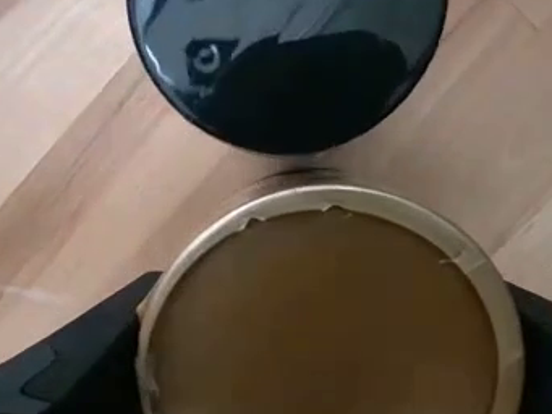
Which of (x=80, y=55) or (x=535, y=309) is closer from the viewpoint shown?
(x=535, y=309)

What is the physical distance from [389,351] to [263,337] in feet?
0.065

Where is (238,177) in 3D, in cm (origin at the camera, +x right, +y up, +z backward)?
(-1.3, 1.1, -18.4)

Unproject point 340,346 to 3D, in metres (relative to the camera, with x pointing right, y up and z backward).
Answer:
(0.010, -0.022, -0.082)

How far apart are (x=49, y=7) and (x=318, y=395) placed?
0.158 metres

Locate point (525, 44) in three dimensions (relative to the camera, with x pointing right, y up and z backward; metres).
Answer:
(0.084, 0.055, -0.179)

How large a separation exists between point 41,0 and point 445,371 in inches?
6.70

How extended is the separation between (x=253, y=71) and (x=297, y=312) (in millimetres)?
37

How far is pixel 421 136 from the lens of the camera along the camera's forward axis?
18.3 centimetres

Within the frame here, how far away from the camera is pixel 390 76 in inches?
2.84

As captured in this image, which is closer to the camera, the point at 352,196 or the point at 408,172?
the point at 352,196

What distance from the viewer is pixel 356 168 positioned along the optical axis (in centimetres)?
18.5

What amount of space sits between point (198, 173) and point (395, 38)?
0.121 metres

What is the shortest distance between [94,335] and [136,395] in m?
0.014

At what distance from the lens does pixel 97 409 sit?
0.224ft

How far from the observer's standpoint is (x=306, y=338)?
3.23 inches

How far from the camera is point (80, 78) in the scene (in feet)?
0.586

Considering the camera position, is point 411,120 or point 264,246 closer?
point 264,246

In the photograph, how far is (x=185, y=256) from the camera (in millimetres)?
80

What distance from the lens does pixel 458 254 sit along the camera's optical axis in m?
0.080

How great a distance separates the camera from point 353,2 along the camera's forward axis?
70mm
